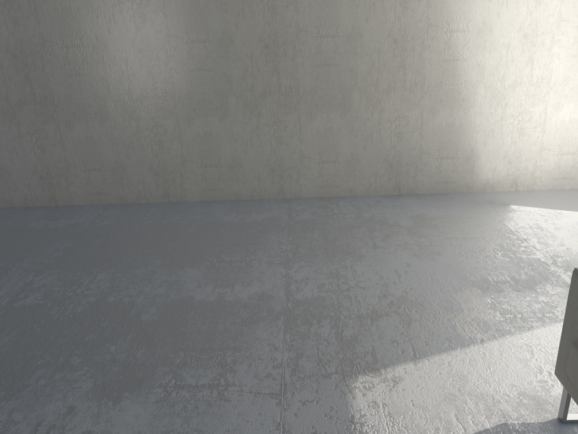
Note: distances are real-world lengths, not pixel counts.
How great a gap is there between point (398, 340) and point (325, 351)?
35 centimetres

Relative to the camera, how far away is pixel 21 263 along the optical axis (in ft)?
10.8

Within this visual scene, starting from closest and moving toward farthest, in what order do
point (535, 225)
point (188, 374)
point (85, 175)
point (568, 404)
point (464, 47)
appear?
point (568, 404) → point (188, 374) → point (535, 225) → point (464, 47) → point (85, 175)

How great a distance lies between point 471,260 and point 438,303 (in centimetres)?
59

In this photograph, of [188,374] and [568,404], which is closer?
[568,404]

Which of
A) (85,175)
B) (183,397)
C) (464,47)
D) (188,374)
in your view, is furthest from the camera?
(85,175)

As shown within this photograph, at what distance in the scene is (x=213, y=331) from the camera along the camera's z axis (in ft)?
8.09

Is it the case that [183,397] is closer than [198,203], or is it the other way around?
[183,397]

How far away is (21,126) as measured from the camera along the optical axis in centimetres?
416

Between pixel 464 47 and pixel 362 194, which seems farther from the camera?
pixel 362 194

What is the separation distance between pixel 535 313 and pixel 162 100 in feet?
10.2

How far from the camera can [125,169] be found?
428cm

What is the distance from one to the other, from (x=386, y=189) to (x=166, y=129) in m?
1.93

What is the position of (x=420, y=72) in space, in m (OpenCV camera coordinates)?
(1.04, -1.15, 3.97)

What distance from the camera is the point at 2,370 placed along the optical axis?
2.24 m

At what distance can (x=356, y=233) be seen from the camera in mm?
3564

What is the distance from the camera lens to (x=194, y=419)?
1.91m

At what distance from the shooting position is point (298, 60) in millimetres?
3949

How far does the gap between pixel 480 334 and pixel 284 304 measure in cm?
98

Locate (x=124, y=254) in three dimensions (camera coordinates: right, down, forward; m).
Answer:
(-1.11, 0.25, 3.37)

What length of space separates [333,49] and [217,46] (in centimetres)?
91

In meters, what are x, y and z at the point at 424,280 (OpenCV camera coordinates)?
(0.78, 0.36, 2.88)

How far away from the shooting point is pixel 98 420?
1.92 meters
